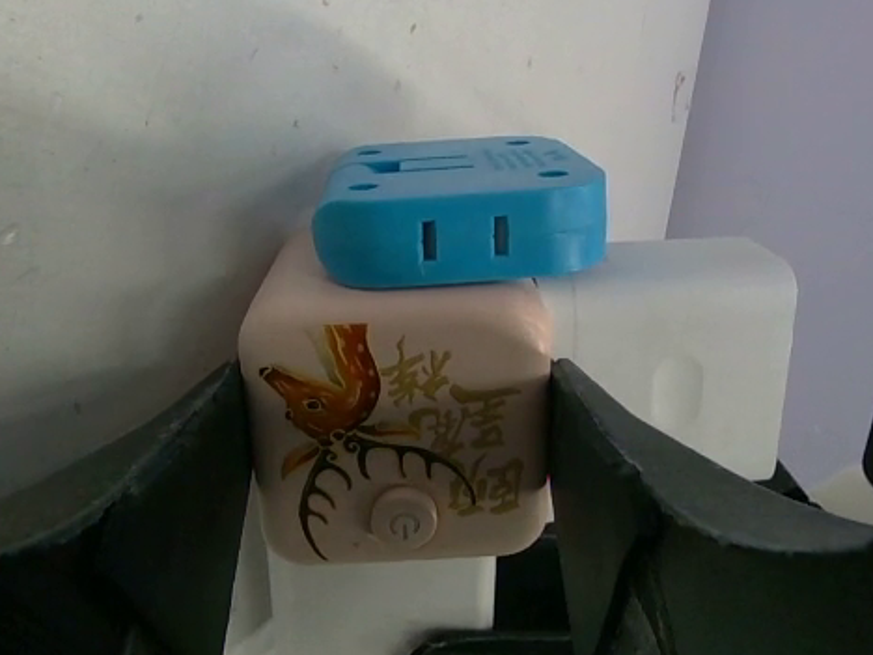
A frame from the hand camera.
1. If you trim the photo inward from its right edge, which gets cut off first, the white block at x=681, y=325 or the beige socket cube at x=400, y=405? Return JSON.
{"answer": "the white block"}
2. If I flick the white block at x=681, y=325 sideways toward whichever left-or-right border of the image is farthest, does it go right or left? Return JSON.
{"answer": "left"}
